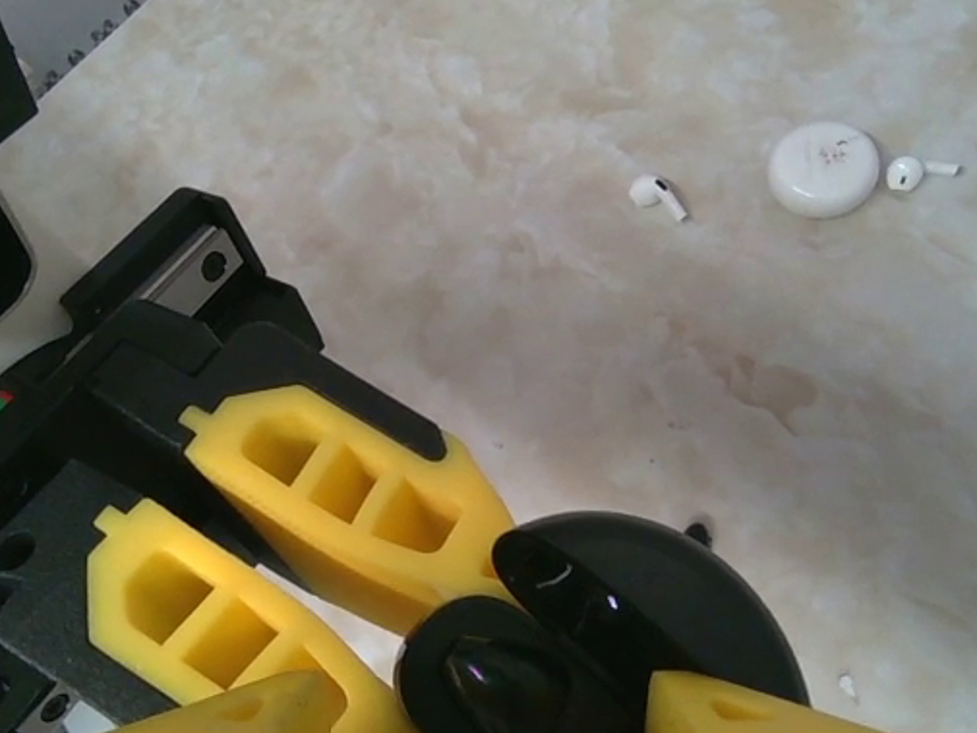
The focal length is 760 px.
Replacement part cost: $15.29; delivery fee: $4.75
[request] How far off is the white puck-shaped case at x=827, y=167 from the fingertips in each gripper direction?
[reply] Right by 161 mm / up by 26 mm / forward by 301 mm
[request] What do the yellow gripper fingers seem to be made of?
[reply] Plastic or rubber
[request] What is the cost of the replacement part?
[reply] The replacement part costs $15.29.
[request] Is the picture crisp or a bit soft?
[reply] The picture is a bit soft, with fine details slightly blurred.
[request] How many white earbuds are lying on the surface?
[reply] Two
